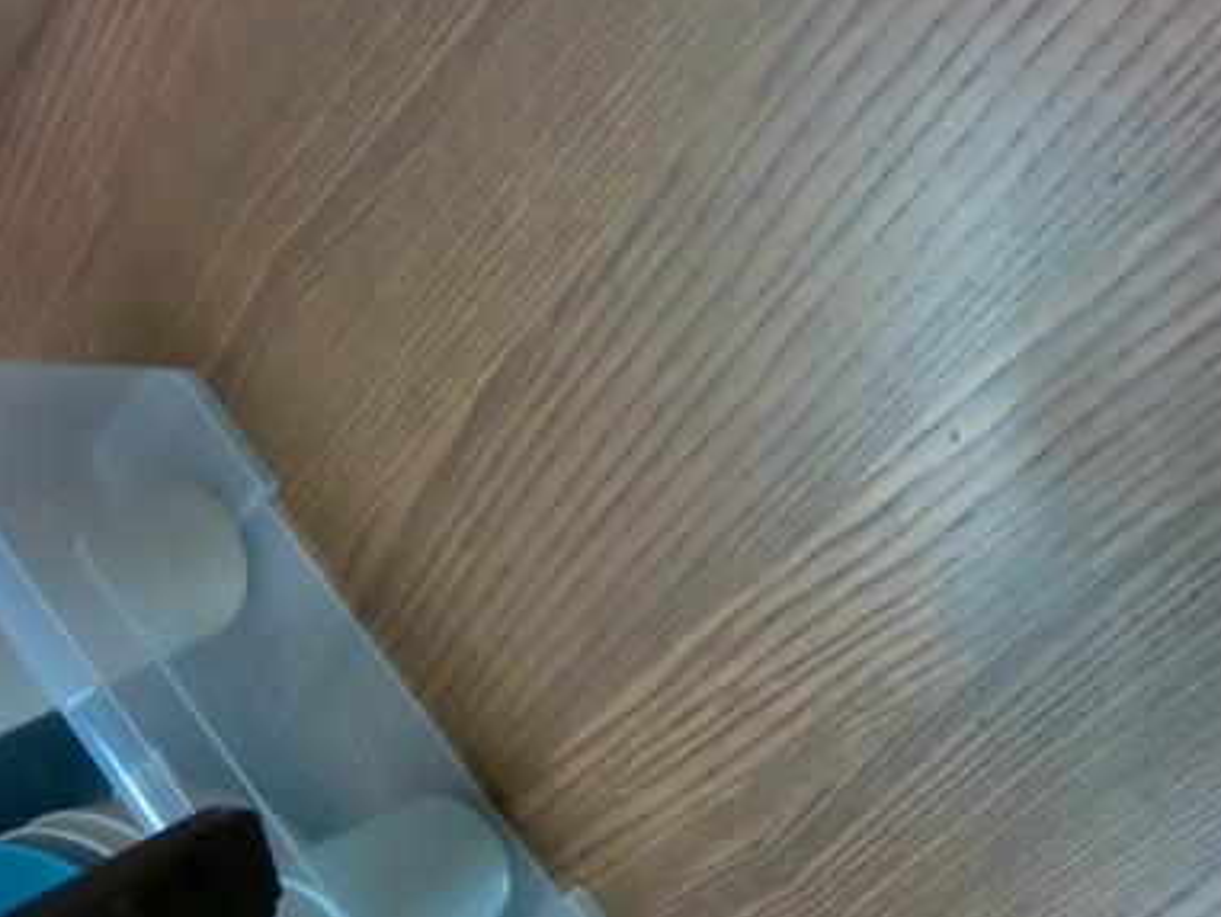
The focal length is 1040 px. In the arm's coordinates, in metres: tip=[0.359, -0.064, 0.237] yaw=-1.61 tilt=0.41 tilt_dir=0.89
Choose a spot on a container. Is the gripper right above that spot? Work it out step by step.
Container: at (187, 690)
Going straight down, the gripper lands at: (1017, 464)
Offset right in the image ~ -0.247 m
Offset up in the image ~ -0.075 m
Image right, in the arm's axes = (cos(yaw), sin(yaw)) = (cos(-1.61), sin(-1.61)) = (-0.039, -0.999)
Image up, in the arm's axes = (-sin(yaw), cos(yaw)) = (0.999, -0.039)
Move = offset right * image right + offset up * image up = -0.247 * (-0.039, -0.999) + (-0.075) * (0.999, -0.039) = (-0.065, 0.250) m
New position = tip + move = (0.359, -0.064) + (-0.065, 0.250) = (0.294, 0.186) m
Distance to move = sqrt((-0.065)**2 + 0.250**2) = 0.258 m
Lined up (within 0.02 m)? 0.258 >= 0.02, so no
